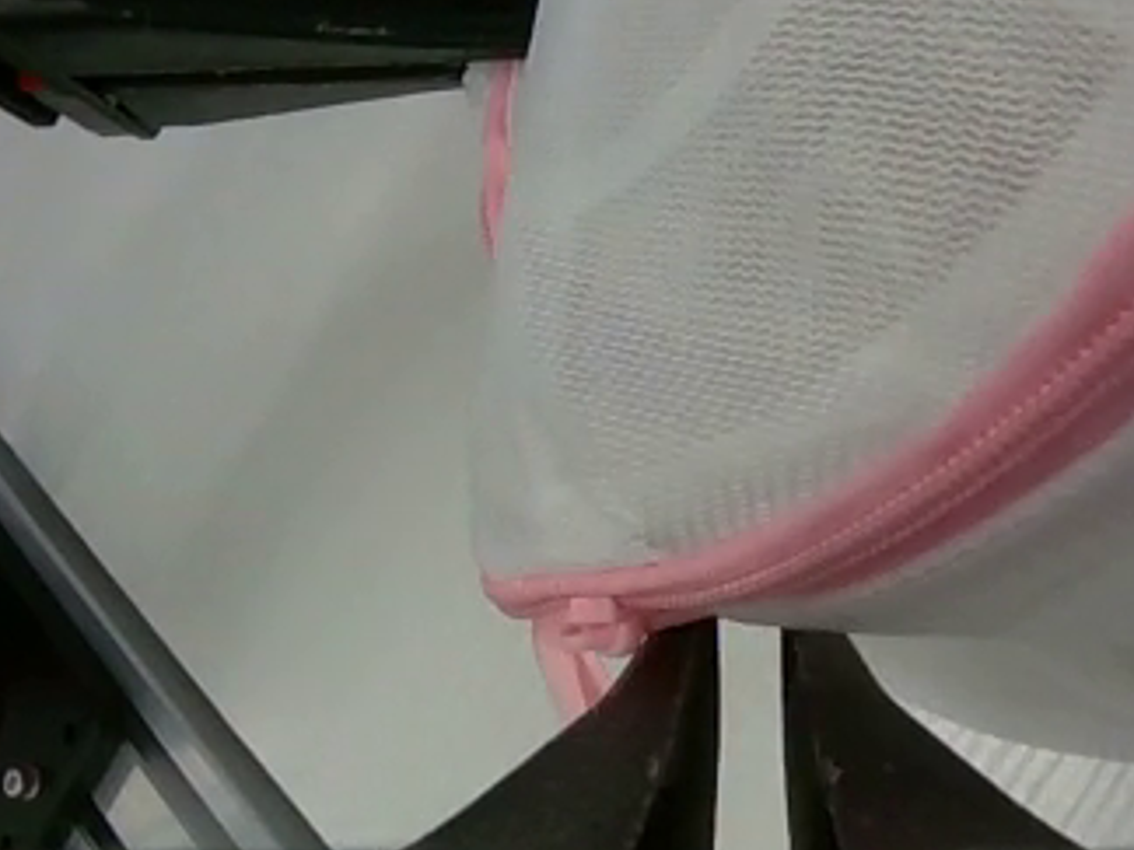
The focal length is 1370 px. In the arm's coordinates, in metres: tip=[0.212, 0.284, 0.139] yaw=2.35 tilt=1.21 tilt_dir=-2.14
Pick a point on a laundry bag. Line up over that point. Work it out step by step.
Laundry bag: at (1076, 208)
Going straight down, the gripper lands at: (746, 621)
Error right in the image ≈ 0.052 m
Error up in the image ≈ 0.020 m
Image right, in the arm's axes = (cos(yaw), sin(yaw)) = (cos(2.35), sin(2.35)) = (-0.703, 0.711)
Image up, in the arm's axes = (-sin(yaw), cos(yaw)) = (-0.711, -0.703)
Move = error right × image right + error up × image up = 0.052 × (-0.703, 0.711) + 0.020 × (-0.711, -0.703) = (-0.051, 0.023) m
New position = tip + move = (0.212, 0.284) + (-0.051, 0.023) = (0.161, 0.307) m
Distance to move = √((-0.051)² + 0.023²) = 0.056 m
Lined up before the move (within 0.02 m)? 0.056 ≥ 0.02, so no
